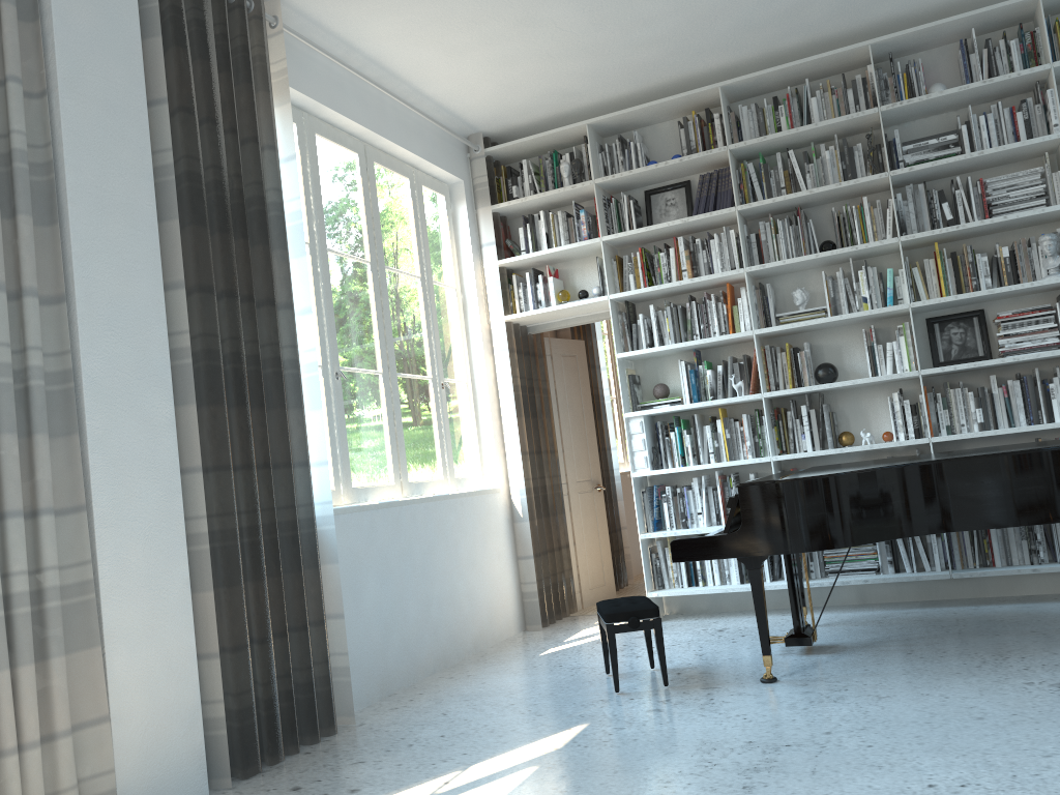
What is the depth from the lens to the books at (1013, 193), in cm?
496.3
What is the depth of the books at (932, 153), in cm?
513.0
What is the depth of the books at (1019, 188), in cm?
496.7
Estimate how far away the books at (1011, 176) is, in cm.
497.3
